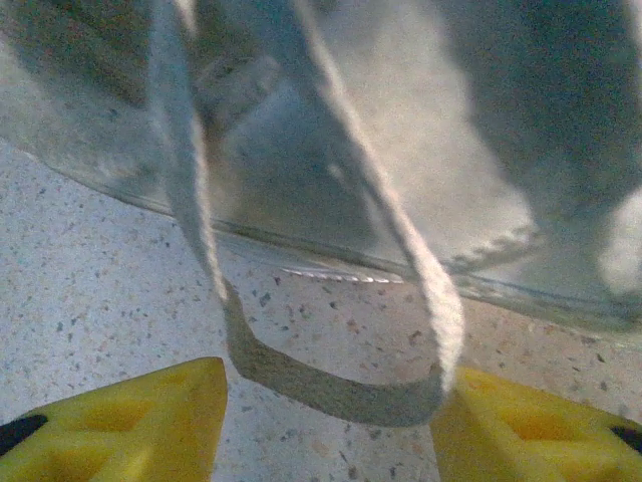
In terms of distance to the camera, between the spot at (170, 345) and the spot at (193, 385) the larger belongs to the spot at (170, 345).
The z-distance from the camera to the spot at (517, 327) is 0.10 meters.
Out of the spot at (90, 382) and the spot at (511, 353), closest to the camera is the spot at (511, 353).
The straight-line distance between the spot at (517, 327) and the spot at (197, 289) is 0.11 meters.
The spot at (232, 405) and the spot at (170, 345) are 0.04 meters apart.
